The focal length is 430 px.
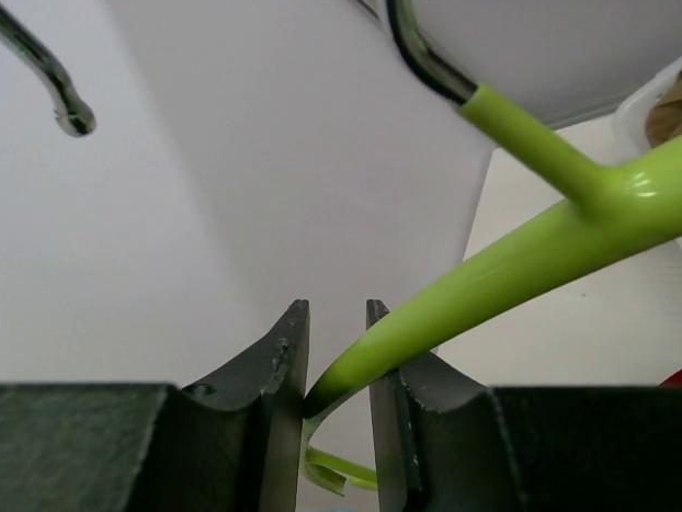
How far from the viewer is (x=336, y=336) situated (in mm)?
626

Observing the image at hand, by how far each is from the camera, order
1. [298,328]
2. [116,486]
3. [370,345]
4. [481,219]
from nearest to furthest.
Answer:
[116,486] → [370,345] → [298,328] → [481,219]

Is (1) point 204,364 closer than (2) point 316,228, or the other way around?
(1) point 204,364

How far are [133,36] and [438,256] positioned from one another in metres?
0.543

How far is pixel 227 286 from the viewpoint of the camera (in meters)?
0.542

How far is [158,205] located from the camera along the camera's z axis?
502mm

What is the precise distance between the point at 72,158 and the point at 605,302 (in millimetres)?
645

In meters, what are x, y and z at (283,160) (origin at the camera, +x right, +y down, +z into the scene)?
(-0.079, -0.132, 0.593)

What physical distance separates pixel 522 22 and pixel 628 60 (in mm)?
167

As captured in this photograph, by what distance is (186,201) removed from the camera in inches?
20.49

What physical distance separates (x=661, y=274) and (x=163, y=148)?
60.3cm

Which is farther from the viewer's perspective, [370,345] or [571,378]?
[571,378]

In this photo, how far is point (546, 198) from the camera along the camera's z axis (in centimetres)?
67.6

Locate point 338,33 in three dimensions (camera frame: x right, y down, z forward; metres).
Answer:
(-0.004, -0.340, 0.655)

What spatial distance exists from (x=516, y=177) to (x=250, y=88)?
0.473 m

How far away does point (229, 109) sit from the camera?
55.5cm

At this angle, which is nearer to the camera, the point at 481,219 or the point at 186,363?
the point at 186,363

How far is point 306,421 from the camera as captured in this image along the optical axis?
0.392 ft

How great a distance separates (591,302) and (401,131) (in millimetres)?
387

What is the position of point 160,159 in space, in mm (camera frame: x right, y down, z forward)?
(-213, -114, 506)

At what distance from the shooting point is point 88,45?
473mm

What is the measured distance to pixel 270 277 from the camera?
1.883 feet

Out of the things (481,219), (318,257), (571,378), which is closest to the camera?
(571,378)
